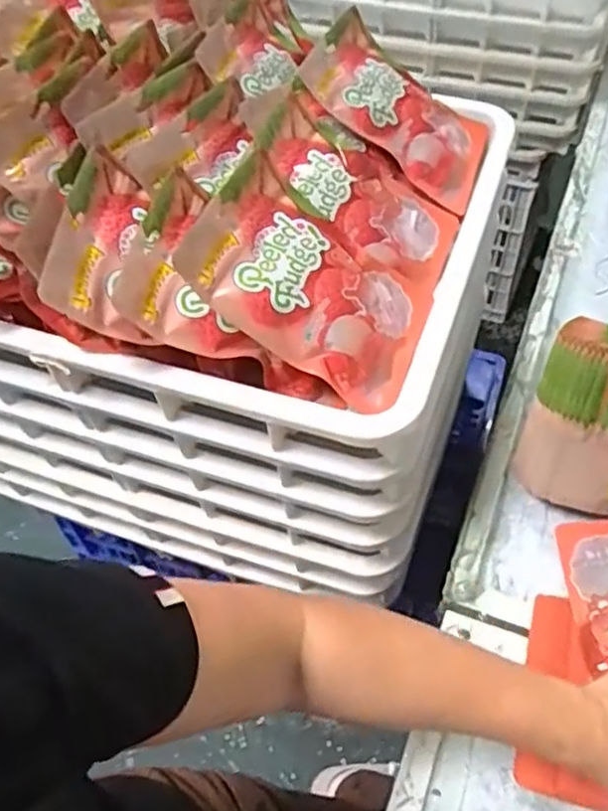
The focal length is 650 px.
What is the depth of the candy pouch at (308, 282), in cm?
55.6
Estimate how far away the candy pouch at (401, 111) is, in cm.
70.1
